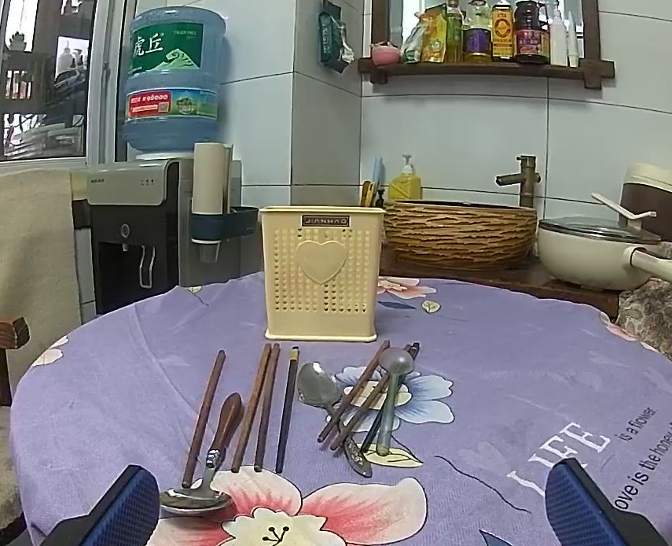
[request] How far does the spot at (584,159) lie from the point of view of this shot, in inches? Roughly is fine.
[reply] 49 in
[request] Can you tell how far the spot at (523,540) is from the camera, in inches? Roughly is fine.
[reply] 9 in
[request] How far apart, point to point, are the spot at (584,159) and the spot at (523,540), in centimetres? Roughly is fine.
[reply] 129 cm
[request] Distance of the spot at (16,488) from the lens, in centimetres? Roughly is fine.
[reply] 40 cm
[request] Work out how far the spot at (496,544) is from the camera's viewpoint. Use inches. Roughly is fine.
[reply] 9 in
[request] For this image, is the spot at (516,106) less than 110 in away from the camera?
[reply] yep
